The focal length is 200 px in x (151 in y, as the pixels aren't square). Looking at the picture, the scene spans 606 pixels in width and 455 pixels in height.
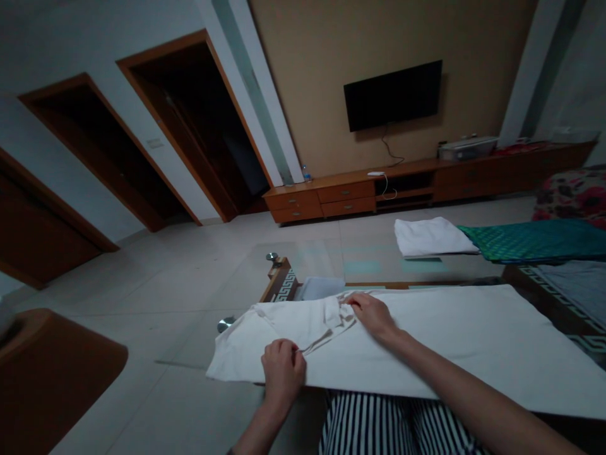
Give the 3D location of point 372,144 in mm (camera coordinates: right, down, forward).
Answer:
(670, -1054, 1926)

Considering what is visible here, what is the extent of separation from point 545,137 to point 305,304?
7.786 ft

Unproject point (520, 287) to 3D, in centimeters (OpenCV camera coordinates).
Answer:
(76.0, 27.8, 64.6)

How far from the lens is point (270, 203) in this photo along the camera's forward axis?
1947 mm

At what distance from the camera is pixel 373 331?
1.177ft

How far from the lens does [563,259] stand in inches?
18.68

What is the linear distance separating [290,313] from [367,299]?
223 mm

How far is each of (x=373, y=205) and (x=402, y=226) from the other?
114.5 cm

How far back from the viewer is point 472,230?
0.659m

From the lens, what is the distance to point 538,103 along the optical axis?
4.708 ft

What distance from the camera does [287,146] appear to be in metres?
1.979

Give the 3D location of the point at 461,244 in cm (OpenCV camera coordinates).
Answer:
(47.2, 6.8, 56.6)

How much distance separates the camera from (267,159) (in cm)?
203.1

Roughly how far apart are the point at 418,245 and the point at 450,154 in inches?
64.92

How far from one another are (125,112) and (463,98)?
3002 millimetres

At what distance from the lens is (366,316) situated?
0.384m

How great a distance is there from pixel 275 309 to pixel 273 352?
152 millimetres

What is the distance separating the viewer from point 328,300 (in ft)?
1.657
